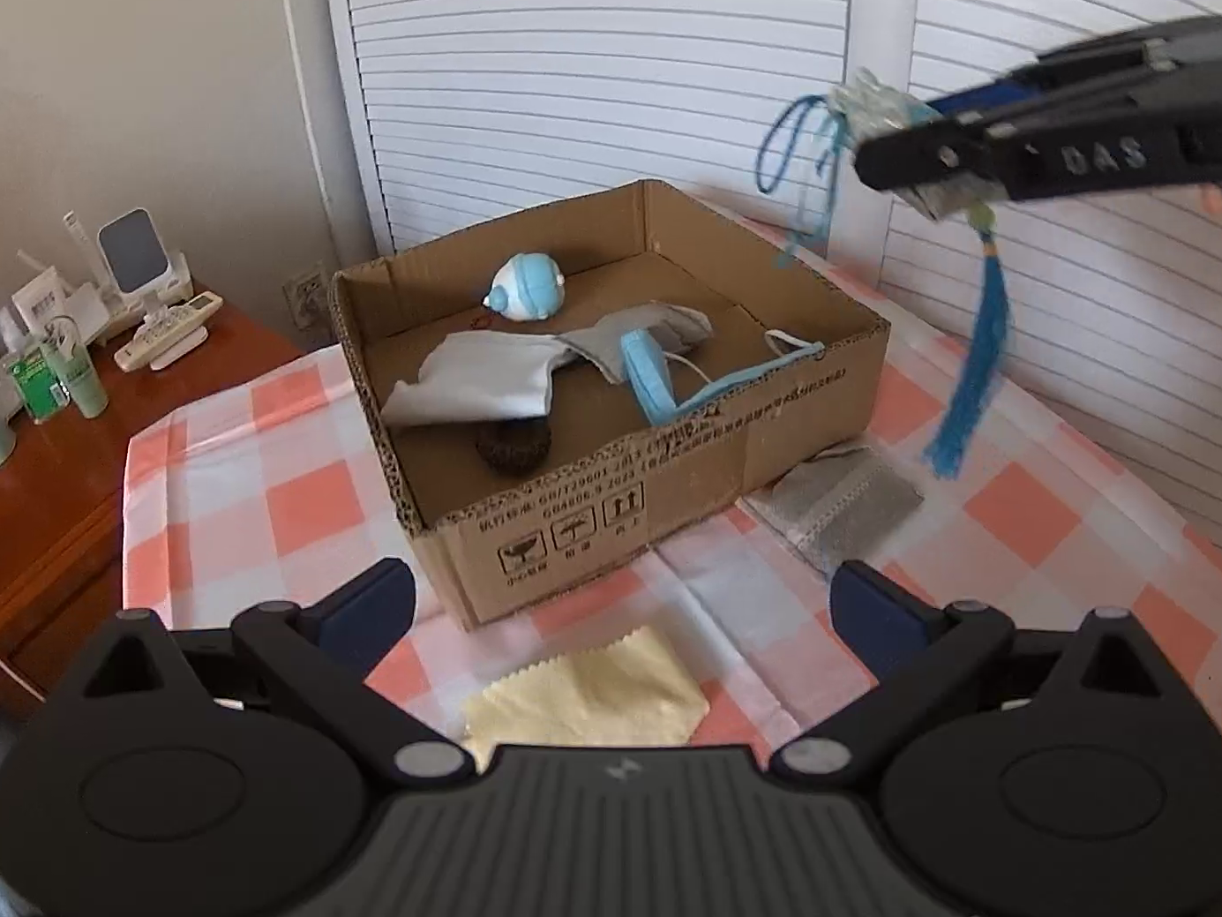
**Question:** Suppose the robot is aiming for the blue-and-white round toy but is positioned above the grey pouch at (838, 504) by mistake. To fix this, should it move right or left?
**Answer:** left

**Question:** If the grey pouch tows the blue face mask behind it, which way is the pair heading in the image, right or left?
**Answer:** right

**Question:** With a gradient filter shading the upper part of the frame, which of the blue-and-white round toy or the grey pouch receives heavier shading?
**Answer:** the blue-and-white round toy

